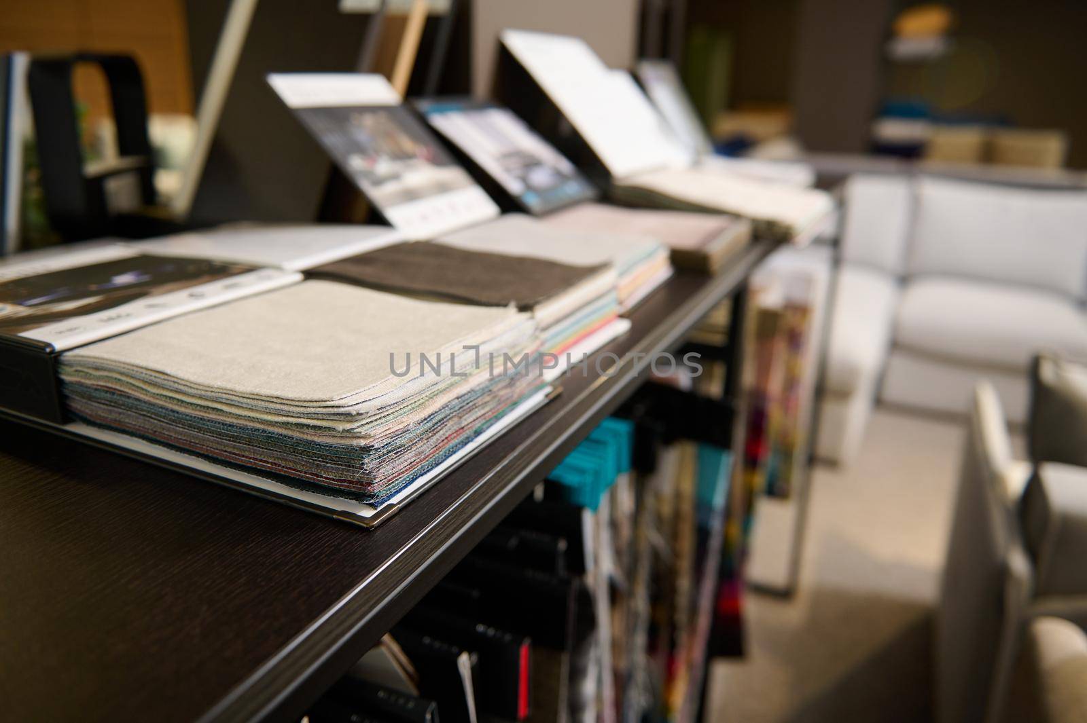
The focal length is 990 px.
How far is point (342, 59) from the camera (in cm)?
136.2
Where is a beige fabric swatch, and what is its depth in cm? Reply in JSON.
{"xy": [299, 340], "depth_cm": 80.1}
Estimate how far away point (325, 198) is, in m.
1.292
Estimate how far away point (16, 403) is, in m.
0.819
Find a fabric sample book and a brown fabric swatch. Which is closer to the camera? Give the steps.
Fabric sample book: at (310, 384), depth: about 70.5 cm
Brown fabric swatch: at (458, 273), depth: about 98.6 cm
Comparison: 70.5 < 98.6
Closer to the camera: fabric sample book
